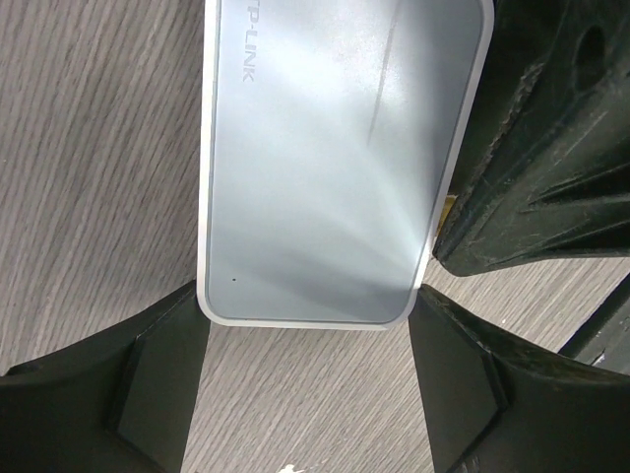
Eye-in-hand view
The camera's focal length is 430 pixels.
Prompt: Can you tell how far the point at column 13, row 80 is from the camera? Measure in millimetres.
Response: Somewhere near 110 mm.

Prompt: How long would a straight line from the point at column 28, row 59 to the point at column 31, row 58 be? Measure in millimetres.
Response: My estimate is 1 mm.

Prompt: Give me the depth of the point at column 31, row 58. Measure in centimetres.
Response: Somewhere near 10.9 cm.

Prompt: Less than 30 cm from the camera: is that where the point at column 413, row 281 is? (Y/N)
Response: Y

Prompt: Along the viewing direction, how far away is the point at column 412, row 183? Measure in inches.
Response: Maybe 4.6 in.

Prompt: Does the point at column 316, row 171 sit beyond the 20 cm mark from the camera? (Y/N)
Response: N

